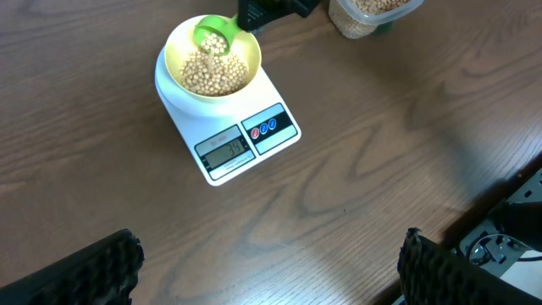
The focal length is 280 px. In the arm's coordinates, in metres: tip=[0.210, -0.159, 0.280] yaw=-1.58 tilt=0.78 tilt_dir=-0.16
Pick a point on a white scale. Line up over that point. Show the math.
White scale: at (235, 131)
Going straight down, the gripper lands at: (239, 243)
Error right in the picture ≈ -0.013 m
Error up in the picture ≈ 0.148 m
Picture right, in the arm's axes = (cos(yaw), sin(yaw)) = (cos(-1.58), sin(-1.58)) = (-0.009, -1.000)
Picture up, in the arm's axes = (-sin(yaw), cos(yaw)) = (1.000, -0.009)
Move = error right * picture right + error up * picture up = -0.013 * (-0.009, -1.000) + 0.148 * (1.000, -0.009) = (0.148, 0.012) m
Goal = tip + move = (0.210, -0.159) + (0.148, 0.012) = (0.358, -0.147) m
Length of the move = sqrt(0.148^2 + 0.012^2) = 0.148 m
Lined up to begin with (within 0.02 m)? 0.148 >= 0.02, so no
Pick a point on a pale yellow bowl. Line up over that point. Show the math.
Pale yellow bowl: at (181, 45)
Going straight down, the gripper lands at: (239, 243)
Error right in the picture ≈ -0.090 m
Error up in the picture ≈ 0.248 m
Picture right, in the arm's axes = (cos(yaw), sin(yaw)) = (cos(-1.58), sin(-1.58)) = (-0.009, -1.000)
Picture up, in the arm's axes = (-sin(yaw), cos(yaw)) = (1.000, -0.009)
Move = error right * picture right + error up * picture up = -0.090 * (-0.009, -1.000) + 0.248 * (1.000, -0.009) = (0.249, 0.088) m
Goal = tip + move = (0.210, -0.159) + (0.249, 0.088) = (0.459, -0.071) m
Length of the move = sqrt(0.249^2 + 0.088^2) = 0.264 m
Lined up to begin with (within 0.02 m)? 0.264 >= 0.02, so no
